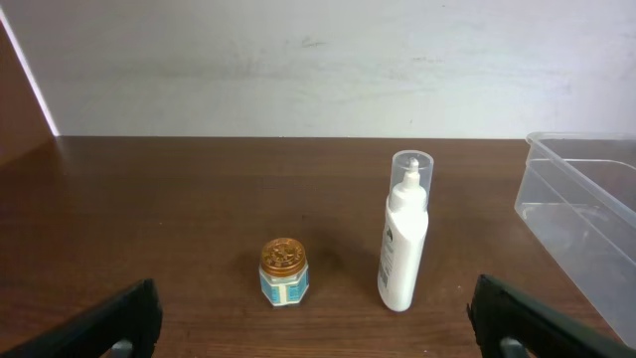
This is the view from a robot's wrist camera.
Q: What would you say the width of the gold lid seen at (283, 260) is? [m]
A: 0.038 m
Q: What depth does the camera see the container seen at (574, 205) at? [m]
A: 0.311 m
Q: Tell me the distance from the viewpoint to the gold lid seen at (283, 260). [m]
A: 0.273 m
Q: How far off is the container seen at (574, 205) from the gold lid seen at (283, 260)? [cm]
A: 28.5 cm
